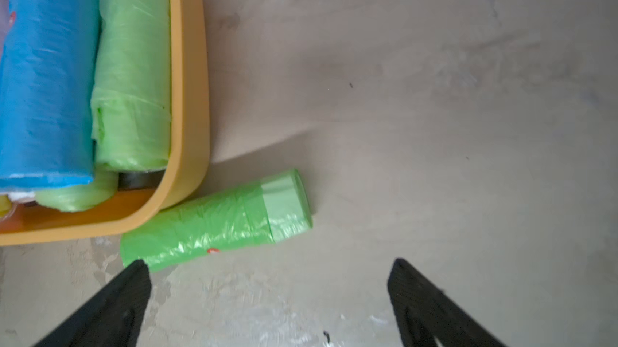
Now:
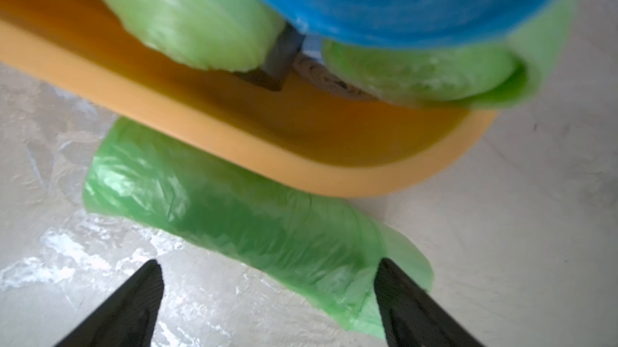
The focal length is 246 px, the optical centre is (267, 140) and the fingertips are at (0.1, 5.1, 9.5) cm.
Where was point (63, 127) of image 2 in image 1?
[103, 258]
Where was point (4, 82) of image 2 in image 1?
[80, 250]
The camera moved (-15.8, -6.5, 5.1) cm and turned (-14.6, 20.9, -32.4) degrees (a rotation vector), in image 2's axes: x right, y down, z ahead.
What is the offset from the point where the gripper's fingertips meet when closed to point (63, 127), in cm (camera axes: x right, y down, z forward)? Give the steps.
Same point in image 1: (103, 258)
Lens distortion: small
Corrected for the turn = (103, 258) rotated by (14.6, -20.9, 32.4) degrees = (-104, 50)
Shift in x = -104 − 63 = -167 px
Pixels from centre = -104 − 267 = -371 px
Depth = (focal length × move right − pixels from centre × move ahead) ÷ shift = (246 × (-15.8) − (-371) × 5.1) ÷ (-167) = (-3886.8 − (-1892.1)) ÷ (-167) = -1994.7 ÷ (-167) = 11.9 cm
Right of the camera = (x − centre x) × depth ÷ focal length = (63 − 267) × 11.9 ÷ 246 = -9.9 cm
Down from the camera = (y − centre y) × depth ÷ focal length = (127 − 140) × 11.9 ÷ 246 = -0.6 cm
From the fingertips = (right, down, depth) − fingertips = (-9.9, -0.6, 11.9) − (0.1, 5.1, 9.5) = (-10.0, -5.7, 2.4) cm
Between the fingers? no
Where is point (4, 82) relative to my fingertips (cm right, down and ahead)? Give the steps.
Same point in image 1: (80, 250)
Lens distortion: small
Corrected for the turn = (80, 250) rotated by (14.6, -20.9, 32.4) degrees = (-148, 18)
Shift in x = -148 − 4 = -152 px
Pixels from centre = -148 − 267 = -415 px
Depth = (focal length × move right − pixels from centre × move ahead) ÷ shift = (246 × (-15.8) − (-415) × 5.1) ÷ (-152) = (-3886.8 − (-2116.5)) ÷ (-152) = -1770.3 ÷ (-152) = 11.6 cm
Right of the camera ≈ -12.5 cm
Down from the camera ≈ -2.6 cm
From the fingertips = (right, down, depth) − fingertips = (-12.5, -2.6, 11.6) − (0.1, 5.1, 9.5) = (-12.6, -7.7, 2.1) cm
Between the fingers? no
